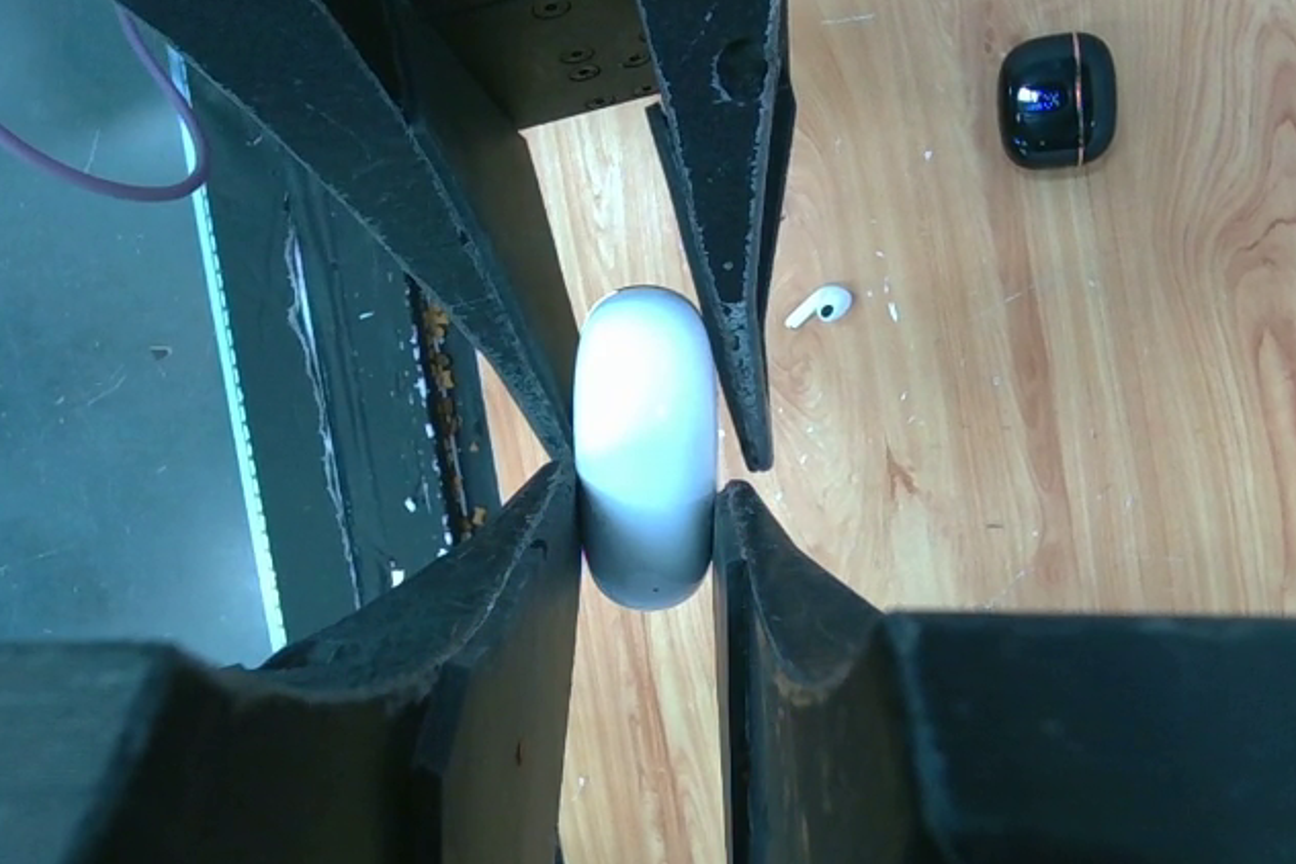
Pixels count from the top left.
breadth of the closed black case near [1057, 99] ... 0.044 m
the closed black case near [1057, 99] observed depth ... 0.350 m
